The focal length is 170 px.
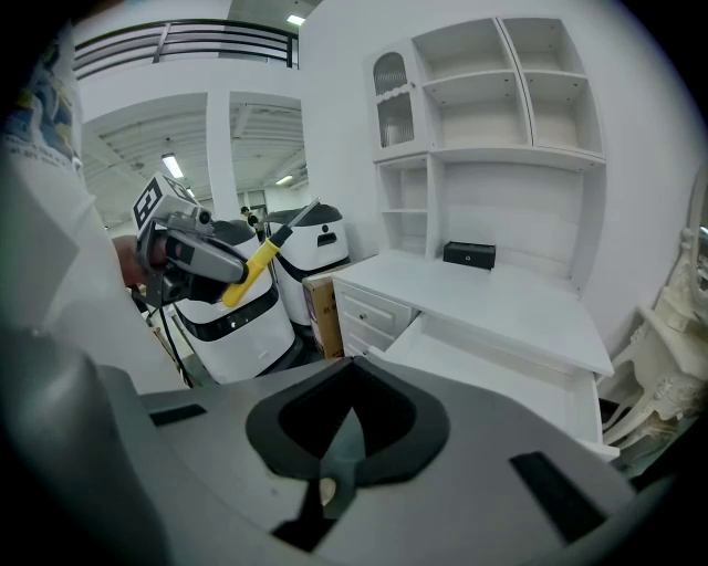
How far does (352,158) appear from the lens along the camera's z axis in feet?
3.681

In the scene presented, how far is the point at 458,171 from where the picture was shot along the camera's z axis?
696 millimetres

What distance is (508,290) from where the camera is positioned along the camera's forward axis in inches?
19.12

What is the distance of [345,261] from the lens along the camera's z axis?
1.326 m

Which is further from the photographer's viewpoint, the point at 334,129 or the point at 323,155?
the point at 323,155

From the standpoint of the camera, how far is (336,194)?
1.370 m

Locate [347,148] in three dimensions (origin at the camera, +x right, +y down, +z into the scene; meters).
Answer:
(-0.069, -1.031, 1.112)

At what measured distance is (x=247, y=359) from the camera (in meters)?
0.765

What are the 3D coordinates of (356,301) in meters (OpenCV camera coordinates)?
(0.000, 0.087, 0.681)

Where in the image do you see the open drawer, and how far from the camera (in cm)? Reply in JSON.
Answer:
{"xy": [499, 359], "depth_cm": 38.3}

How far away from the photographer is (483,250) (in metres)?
0.663

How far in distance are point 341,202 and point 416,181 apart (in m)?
0.703

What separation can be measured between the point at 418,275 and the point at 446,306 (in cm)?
22.7

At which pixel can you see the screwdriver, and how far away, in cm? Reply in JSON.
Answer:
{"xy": [253, 272], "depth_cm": 16.1}

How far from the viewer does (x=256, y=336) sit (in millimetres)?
797

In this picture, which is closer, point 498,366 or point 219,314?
point 498,366

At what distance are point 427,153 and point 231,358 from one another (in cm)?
134.0

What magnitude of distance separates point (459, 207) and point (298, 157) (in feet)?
13.427

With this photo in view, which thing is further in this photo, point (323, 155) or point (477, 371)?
point (323, 155)
